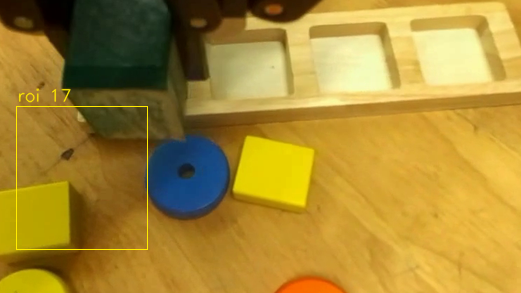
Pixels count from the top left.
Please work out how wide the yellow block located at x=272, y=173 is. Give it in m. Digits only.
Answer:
0.032
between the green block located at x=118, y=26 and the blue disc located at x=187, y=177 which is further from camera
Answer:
blue disc
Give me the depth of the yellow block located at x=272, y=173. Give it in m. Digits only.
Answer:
0.228
